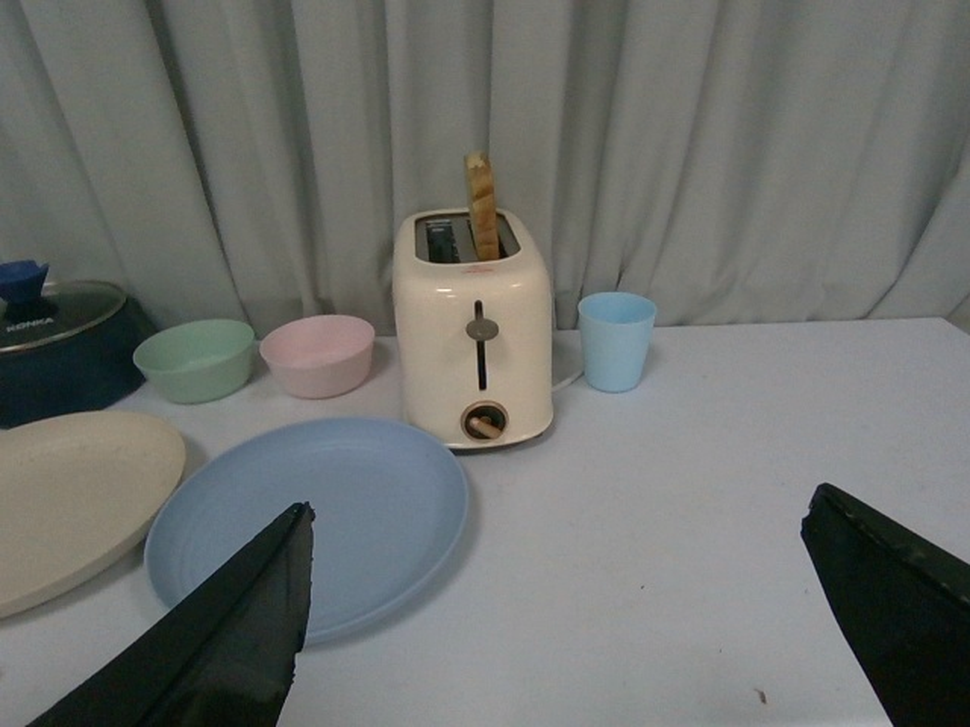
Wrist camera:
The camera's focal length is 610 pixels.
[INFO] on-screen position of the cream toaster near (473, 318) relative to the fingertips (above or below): Above.
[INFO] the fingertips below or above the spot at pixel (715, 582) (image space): Above.
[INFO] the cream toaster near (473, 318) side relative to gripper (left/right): Left.
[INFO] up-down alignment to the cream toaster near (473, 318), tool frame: Down: 129 mm.
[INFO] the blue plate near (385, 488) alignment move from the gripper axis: Left: 91 mm; down: 260 mm.
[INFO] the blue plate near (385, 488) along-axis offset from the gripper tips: 302 mm.
